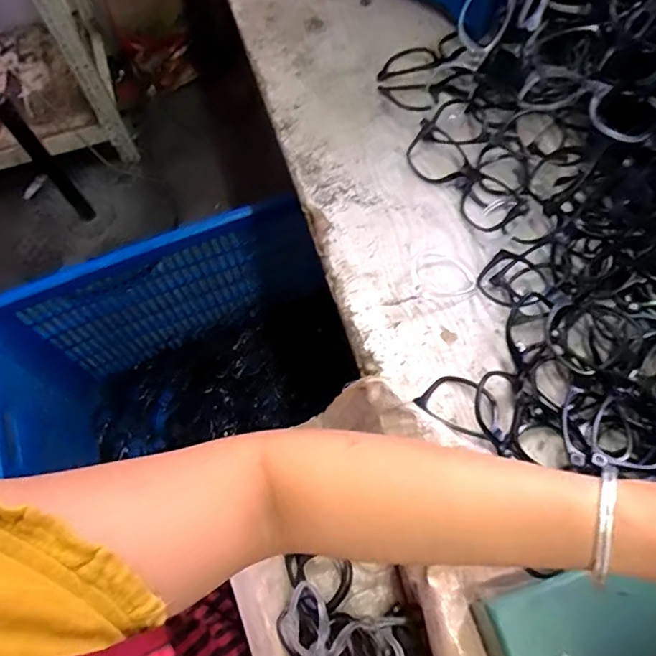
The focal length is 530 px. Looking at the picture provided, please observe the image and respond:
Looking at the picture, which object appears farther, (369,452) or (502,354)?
(502,354)

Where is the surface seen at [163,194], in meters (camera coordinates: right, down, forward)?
(-0.414, -0.337, 1.336)

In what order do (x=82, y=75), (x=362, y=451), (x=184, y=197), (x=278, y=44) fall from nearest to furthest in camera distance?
1. (x=362, y=451)
2. (x=278, y=44)
3. (x=82, y=75)
4. (x=184, y=197)

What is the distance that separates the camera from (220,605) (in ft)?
1.448

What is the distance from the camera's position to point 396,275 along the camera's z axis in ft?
1.607

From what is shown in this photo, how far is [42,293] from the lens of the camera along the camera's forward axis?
2.902 feet

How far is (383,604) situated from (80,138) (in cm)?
116.0

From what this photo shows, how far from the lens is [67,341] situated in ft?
3.368

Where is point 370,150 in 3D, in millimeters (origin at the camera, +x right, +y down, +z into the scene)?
(44, -185, 552)

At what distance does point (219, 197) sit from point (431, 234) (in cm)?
97.1

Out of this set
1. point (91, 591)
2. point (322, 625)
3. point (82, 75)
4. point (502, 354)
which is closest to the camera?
point (91, 591)

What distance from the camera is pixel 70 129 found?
117.9cm

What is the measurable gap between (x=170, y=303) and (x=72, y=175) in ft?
1.487

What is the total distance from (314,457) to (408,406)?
0.141 metres

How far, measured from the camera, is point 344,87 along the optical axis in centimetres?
59.5

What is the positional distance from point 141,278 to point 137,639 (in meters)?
0.830

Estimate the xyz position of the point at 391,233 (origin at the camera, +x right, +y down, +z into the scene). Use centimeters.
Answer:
(6.1, -9.1, 51.2)

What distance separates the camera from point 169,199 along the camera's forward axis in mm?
1337

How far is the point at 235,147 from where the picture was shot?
1363 mm

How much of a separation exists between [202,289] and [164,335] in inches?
6.34

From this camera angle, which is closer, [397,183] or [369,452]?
[369,452]

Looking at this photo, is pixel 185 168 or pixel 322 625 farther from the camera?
pixel 185 168

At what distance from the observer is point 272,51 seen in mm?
609
